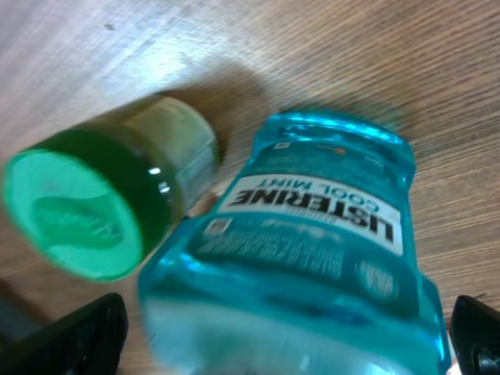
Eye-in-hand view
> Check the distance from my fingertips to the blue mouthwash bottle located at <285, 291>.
0.027 meters
